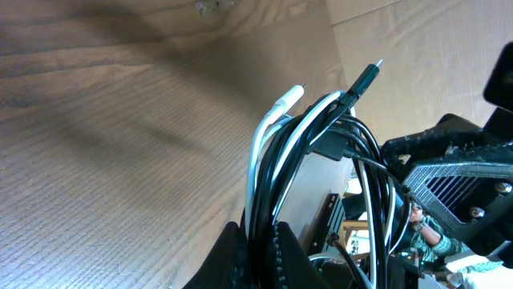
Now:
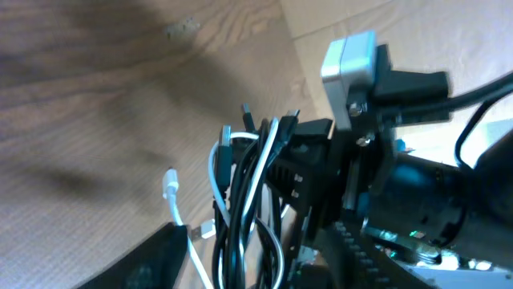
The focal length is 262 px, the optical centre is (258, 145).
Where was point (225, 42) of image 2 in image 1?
[260, 23]
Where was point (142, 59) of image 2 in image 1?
[171, 33]
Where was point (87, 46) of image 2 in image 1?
[116, 16]
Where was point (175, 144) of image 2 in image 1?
[200, 124]
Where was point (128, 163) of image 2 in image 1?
[151, 140]
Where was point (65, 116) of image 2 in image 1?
[89, 87]
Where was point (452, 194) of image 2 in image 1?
moved
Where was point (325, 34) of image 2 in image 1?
[368, 20]
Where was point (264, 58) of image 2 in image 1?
[301, 42]
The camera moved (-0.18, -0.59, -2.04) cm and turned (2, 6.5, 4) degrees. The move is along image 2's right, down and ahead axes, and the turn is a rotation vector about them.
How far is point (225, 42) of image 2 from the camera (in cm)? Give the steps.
Same point in image 1: (260, 23)
Lens distortion: small
With the camera's turn undone = (260, 23) rotated by (-2, -6.5, -4) degrees = (222, 34)
Parallax in y = 34 - 42 = -8 px, too small to triangulate
Depth ≈ 45.4 cm
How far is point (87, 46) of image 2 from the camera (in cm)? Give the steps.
Same point in image 1: (116, 16)
Lens distortion: small
With the camera's turn undone = (116, 16) rotated by (-2, -6.5, -4) degrees = (69, 30)
Parallax in x = 69 - 87 = -18 px
Pixels from centre = 69 - 258 = -189 px
Depth = (focal length * move right - pixels from centre * move ahead) / parallax = (262 * (-0.18) - (-189) * (-2.04)) / (-18) = (-47.16 - 385.56) / (-18) = -432.72 / (-18) = 24.0 cm
